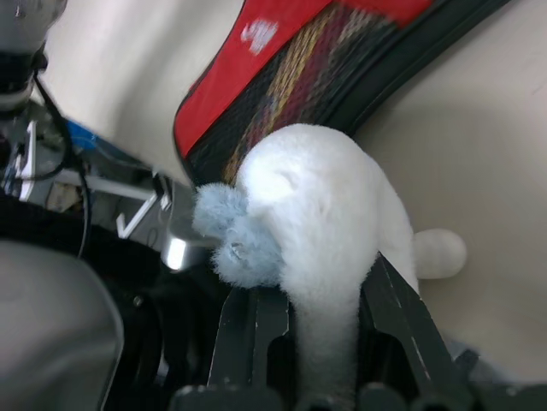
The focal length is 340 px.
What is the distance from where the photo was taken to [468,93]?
0.12m

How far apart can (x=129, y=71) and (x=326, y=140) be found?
0.30 m

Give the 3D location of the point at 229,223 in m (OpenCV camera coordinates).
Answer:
(-0.008, 0.004, 0.069)

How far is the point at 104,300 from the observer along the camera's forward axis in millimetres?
241

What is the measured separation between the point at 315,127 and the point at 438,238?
0.07 m

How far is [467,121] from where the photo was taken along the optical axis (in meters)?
0.12

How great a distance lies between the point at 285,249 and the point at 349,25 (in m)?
0.11

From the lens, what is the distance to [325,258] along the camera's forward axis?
63 millimetres

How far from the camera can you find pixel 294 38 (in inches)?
5.86

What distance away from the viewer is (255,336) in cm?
5.7

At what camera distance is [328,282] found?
63mm

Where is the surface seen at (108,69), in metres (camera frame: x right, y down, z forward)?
(-0.168, -0.142, 0.350)

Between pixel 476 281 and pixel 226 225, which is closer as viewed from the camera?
pixel 226 225

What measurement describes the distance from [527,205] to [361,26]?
8.5 centimetres

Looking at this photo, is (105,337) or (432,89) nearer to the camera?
(432,89)

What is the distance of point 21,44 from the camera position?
0.23 meters

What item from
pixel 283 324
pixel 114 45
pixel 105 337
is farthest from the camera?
pixel 114 45

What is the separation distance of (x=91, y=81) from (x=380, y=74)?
35.9cm

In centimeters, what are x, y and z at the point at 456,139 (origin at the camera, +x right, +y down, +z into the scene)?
(6.9, -2.4, 12.2)

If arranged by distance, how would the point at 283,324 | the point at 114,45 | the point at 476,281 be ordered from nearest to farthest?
the point at 283,324 → the point at 476,281 → the point at 114,45

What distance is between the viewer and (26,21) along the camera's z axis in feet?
0.71

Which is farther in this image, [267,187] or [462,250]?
[462,250]

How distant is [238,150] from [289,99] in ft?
0.11
